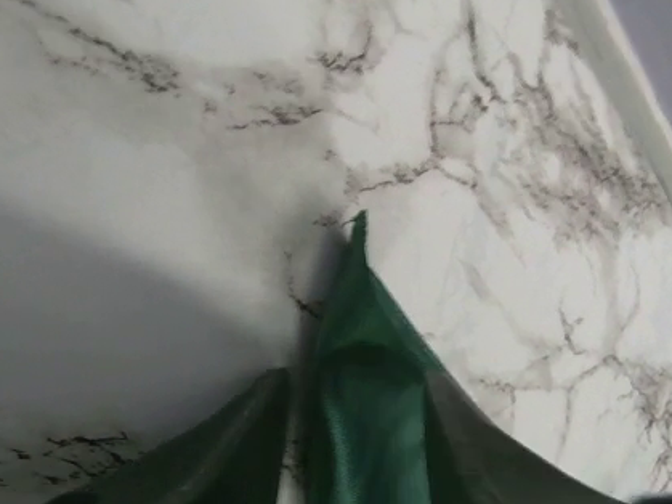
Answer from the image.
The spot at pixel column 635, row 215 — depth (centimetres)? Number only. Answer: 27
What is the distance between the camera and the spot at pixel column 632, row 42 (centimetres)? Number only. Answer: 25
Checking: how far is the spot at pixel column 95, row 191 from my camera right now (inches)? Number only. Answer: 5
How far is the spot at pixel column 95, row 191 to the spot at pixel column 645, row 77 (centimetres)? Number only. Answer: 23
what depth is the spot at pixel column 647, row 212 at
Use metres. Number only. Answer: 0.27
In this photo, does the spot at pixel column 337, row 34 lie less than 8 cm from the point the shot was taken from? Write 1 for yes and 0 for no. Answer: 0
